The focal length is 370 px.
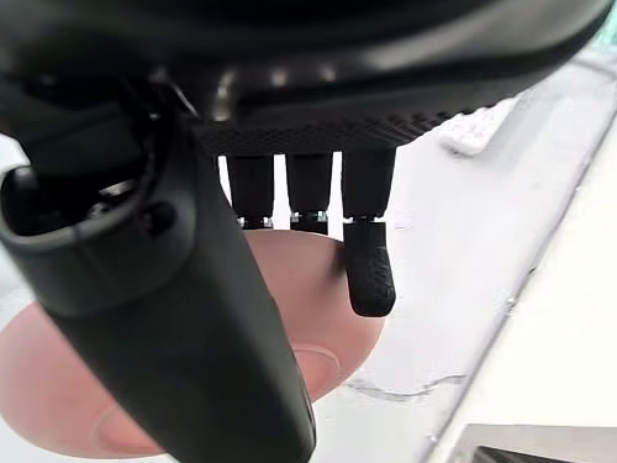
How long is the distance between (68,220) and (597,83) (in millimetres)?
813

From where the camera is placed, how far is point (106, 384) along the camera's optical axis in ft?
0.201

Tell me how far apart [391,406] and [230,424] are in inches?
18.27

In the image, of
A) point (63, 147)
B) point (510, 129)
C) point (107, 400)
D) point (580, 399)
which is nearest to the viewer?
point (63, 147)

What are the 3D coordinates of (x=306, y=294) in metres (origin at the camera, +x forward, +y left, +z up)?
(0.132, 0.001, -0.023)

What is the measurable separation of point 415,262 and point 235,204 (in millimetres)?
455

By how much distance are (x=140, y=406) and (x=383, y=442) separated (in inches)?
18.69

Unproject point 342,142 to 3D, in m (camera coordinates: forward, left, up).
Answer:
(0.097, -0.008, 0.022)

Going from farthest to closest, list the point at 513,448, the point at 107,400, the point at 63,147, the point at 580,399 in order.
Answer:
the point at 580,399 > the point at 513,448 > the point at 107,400 > the point at 63,147

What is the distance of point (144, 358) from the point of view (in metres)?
0.057

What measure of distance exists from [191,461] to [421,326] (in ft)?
1.585

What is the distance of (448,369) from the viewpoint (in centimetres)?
48.7

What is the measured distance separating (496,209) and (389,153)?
0.504 m

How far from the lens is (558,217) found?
0.556 m

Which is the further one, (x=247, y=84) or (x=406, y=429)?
(x=406, y=429)

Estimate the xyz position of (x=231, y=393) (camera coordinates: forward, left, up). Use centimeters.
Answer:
(6.6, 1.4, -3.0)

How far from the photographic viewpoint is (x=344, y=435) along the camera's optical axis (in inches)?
18.28

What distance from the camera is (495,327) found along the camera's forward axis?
0.502 metres

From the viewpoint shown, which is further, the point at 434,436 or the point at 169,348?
the point at 434,436

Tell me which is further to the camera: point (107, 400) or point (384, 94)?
point (107, 400)

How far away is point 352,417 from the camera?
47.2 centimetres

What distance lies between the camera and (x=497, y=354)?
48.4 cm

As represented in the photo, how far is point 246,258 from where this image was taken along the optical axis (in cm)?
6.6
